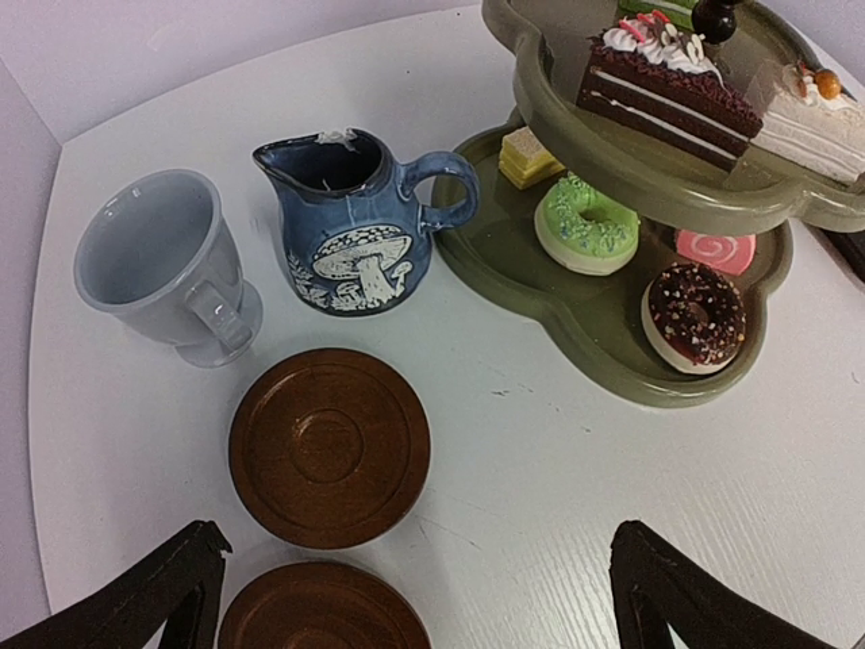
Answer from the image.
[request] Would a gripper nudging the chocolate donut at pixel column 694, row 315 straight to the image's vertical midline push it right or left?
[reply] left
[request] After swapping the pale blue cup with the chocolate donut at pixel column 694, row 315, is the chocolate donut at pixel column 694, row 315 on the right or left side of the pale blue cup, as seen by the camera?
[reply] left
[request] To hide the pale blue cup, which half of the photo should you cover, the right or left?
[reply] left
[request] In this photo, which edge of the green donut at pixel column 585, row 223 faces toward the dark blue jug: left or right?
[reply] left
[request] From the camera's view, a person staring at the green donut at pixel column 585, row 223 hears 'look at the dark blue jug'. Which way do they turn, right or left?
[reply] left
